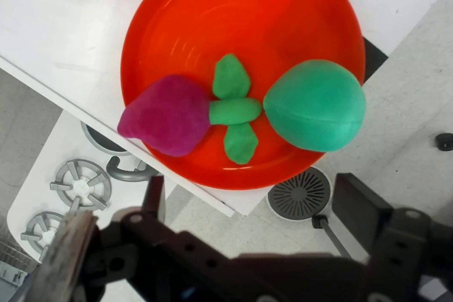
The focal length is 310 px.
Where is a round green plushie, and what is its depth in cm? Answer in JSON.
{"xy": [315, 105], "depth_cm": 19.8}
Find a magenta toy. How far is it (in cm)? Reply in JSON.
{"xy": [174, 118], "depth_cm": 22.4}
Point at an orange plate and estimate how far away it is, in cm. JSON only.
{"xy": [237, 29], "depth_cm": 24.1}
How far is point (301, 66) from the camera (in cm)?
21.6
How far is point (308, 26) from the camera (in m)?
0.235
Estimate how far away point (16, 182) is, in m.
1.246
